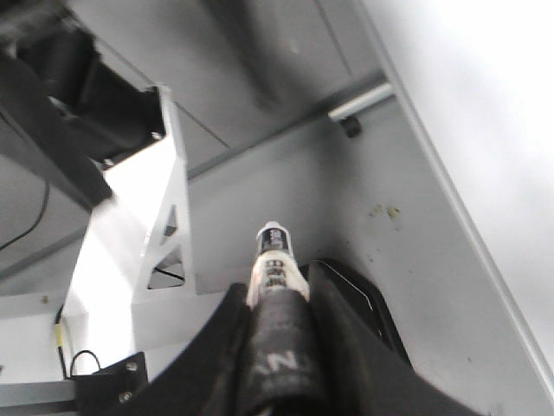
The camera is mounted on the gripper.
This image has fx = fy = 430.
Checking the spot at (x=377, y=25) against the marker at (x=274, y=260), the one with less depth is the marker at (x=274, y=260).
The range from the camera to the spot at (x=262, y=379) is 7 cm.
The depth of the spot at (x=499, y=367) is 93 cm.
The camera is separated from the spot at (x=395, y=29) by 48 cm.
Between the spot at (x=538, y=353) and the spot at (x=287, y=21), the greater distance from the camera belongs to the spot at (x=287, y=21).
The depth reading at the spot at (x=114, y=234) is 54 cm.
